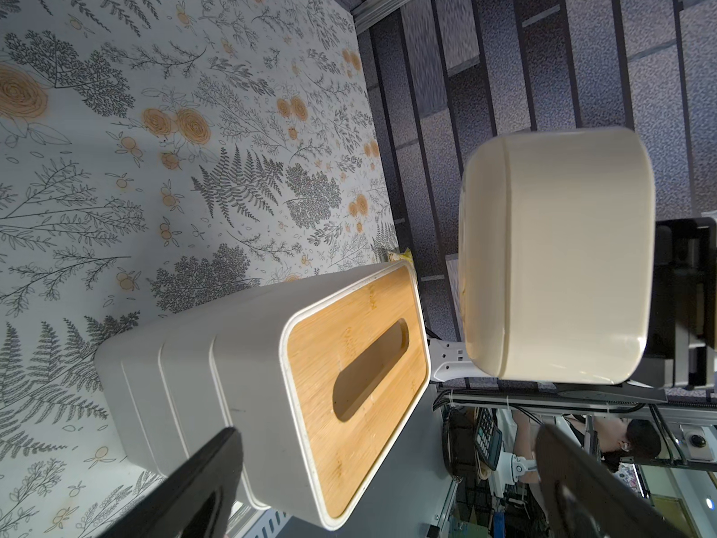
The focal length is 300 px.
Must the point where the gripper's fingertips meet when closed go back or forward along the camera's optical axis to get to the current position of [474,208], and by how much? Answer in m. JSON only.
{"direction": "forward", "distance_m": 0.036}

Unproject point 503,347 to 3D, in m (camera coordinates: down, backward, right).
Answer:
(0.032, -0.128, 0.064)

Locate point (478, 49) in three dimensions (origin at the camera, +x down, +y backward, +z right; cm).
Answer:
(-48.2, -68.4, 28.4)

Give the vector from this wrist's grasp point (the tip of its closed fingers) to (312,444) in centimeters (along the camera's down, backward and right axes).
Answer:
(4.0, -7.3, -3.3)

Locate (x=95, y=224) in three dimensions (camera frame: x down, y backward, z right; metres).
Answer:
(-0.038, -0.303, -0.241)

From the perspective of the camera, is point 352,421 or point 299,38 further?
point 299,38

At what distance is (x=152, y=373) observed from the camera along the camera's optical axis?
9.04 inches

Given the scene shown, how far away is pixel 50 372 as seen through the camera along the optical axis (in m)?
0.269

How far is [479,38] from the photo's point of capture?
0.678m

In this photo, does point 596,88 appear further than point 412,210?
No

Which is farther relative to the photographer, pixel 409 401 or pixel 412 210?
pixel 412 210

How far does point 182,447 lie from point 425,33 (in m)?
0.895

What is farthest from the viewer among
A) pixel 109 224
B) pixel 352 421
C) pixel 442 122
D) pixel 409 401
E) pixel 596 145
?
pixel 442 122

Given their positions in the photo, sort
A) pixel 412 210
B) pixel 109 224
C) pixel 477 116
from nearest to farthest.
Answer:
pixel 109 224
pixel 477 116
pixel 412 210

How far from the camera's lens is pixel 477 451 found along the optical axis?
2.731 ft

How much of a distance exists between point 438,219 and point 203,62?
593 mm

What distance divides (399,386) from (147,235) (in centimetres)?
29.5

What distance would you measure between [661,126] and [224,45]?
0.781 metres

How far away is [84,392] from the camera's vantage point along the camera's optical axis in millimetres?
283

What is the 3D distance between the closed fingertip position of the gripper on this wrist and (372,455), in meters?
0.137

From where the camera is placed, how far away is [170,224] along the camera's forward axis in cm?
35.5

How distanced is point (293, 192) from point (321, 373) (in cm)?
38.8

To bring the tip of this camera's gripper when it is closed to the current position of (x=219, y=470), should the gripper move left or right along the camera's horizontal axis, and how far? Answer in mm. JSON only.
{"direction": "left", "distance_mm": 46}

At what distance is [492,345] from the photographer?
13.0 cm

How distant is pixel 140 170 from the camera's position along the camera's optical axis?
0.339m

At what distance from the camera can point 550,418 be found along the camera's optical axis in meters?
0.715

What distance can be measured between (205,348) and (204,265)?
213mm
